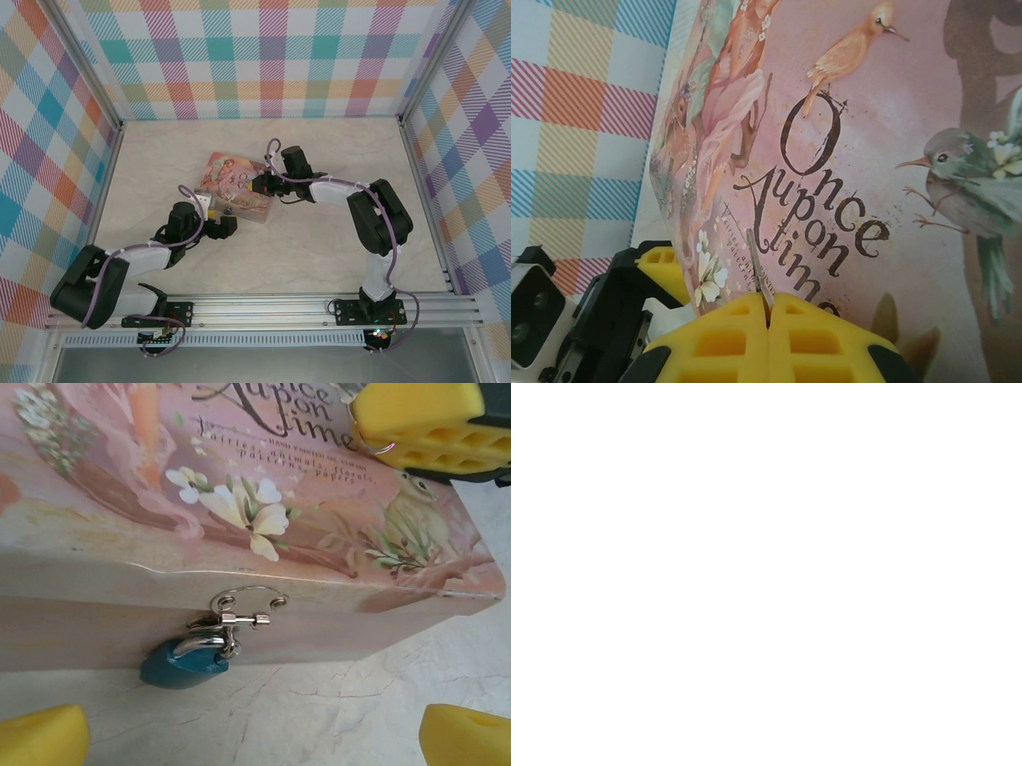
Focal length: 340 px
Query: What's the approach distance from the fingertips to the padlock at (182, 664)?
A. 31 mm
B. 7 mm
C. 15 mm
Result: A
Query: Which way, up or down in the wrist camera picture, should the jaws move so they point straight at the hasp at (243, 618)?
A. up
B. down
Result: A
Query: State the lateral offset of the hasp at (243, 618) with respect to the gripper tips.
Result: left 3 mm
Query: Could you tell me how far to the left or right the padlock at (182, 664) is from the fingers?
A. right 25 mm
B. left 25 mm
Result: B
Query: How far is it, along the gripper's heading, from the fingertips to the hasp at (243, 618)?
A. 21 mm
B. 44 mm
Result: A
